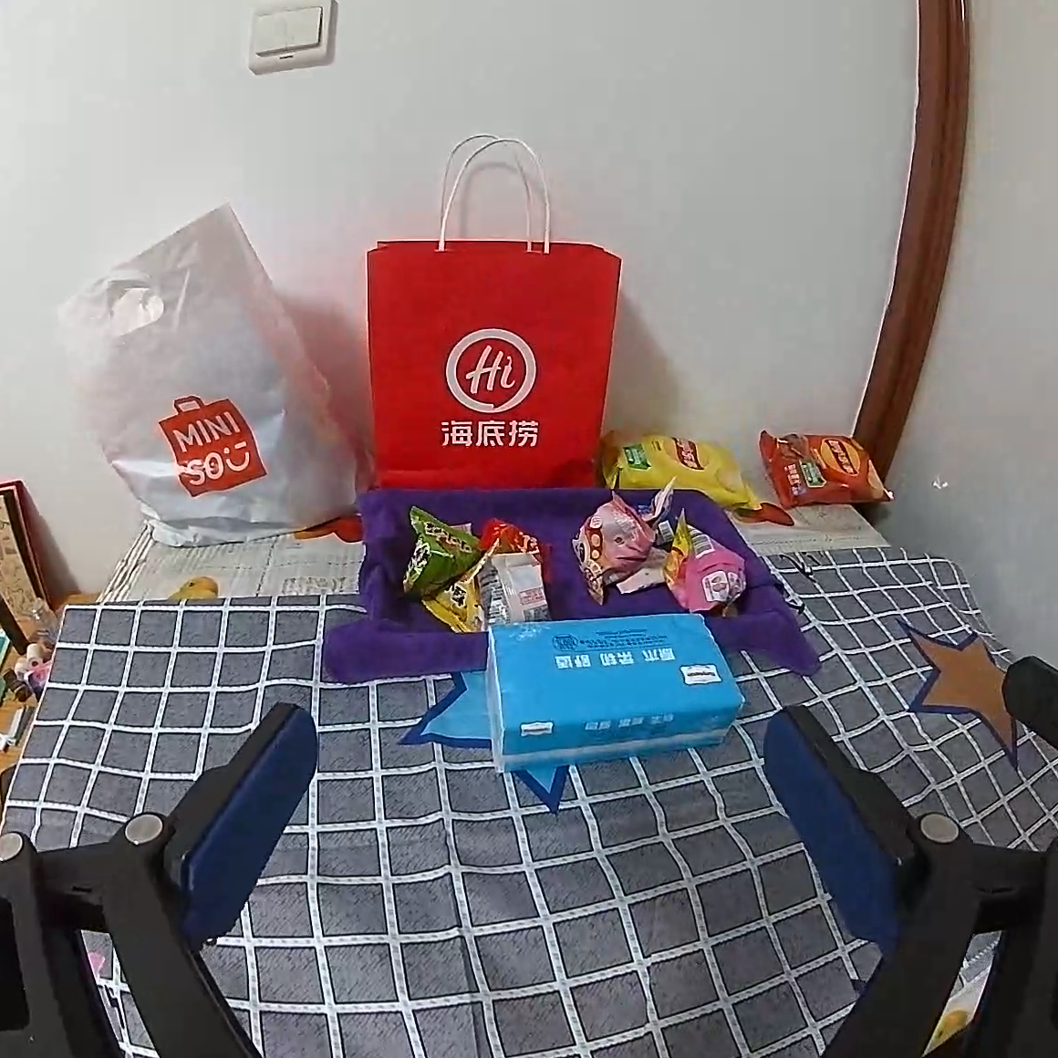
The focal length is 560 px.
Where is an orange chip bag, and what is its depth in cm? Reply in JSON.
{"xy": [824, 465], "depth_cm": 68.3}
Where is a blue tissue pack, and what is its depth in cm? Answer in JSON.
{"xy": [608, 690], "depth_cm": 33.3}
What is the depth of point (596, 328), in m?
0.495
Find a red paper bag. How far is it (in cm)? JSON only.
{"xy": [492, 367], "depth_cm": 50.8}
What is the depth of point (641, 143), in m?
0.485
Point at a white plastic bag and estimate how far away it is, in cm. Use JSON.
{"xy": [203, 394], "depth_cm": 41.2}
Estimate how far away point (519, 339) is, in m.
0.495
